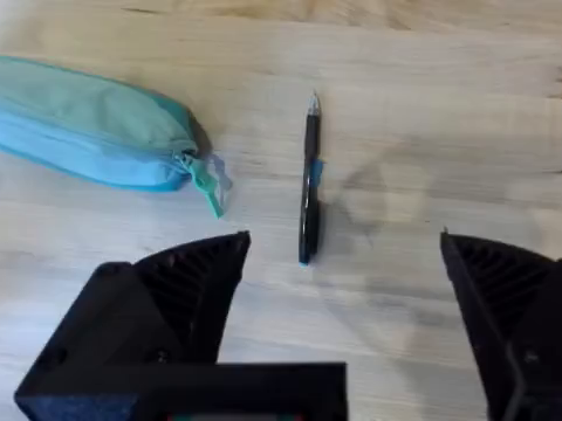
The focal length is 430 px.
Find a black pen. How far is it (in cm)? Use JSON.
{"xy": [310, 181], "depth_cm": 36.8}
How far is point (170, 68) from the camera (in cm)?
37.8
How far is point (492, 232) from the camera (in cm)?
36.3
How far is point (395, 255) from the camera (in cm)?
37.2
